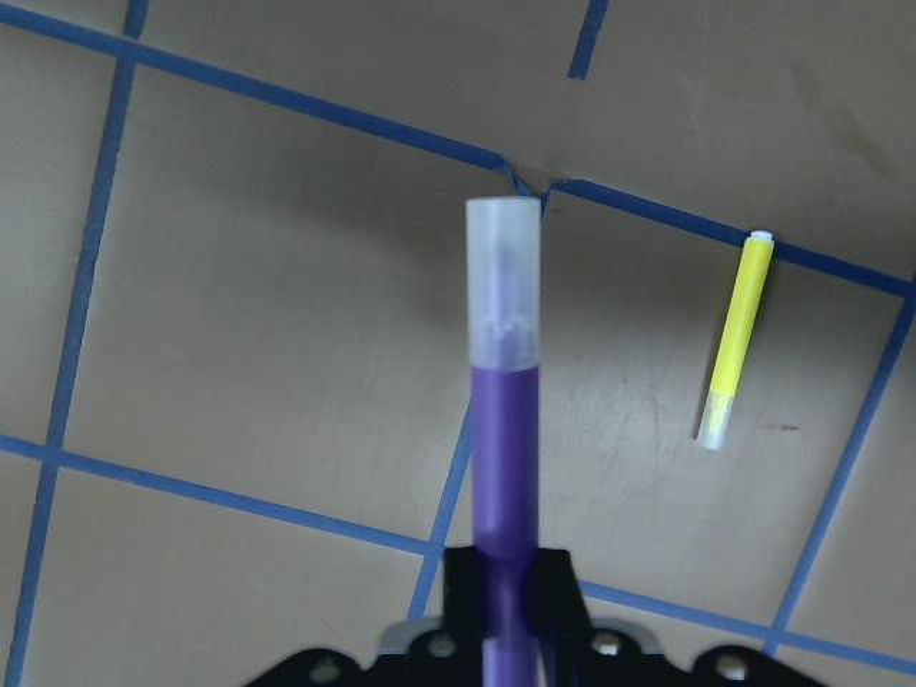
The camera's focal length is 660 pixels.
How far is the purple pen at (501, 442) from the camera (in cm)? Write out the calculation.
Physical size ≈ 1.5 cm
Opposite edges: (473, 442), (537, 442)
Size in pixels = 537 - 473 = 64 px
Depth = focal length · physical size / size in pixels = 660 · 1.5 / 64 = 15.5 cm
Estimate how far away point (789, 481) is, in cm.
42.3
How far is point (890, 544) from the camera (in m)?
0.43
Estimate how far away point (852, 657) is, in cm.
45.0
